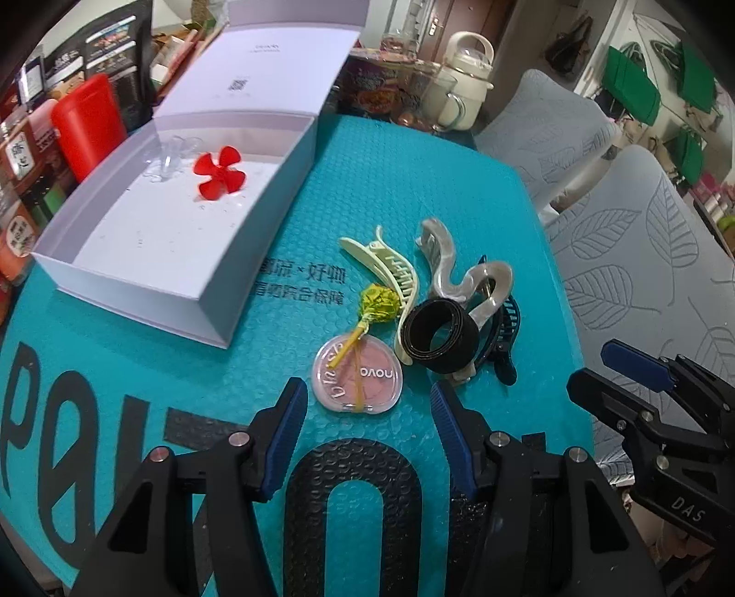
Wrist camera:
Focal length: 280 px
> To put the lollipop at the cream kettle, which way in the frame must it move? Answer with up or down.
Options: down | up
up
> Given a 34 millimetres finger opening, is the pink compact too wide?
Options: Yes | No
Yes
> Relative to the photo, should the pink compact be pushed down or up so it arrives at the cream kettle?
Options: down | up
up
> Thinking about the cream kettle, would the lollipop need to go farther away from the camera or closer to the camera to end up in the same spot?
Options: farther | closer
farther
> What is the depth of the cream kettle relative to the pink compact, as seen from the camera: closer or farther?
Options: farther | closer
farther
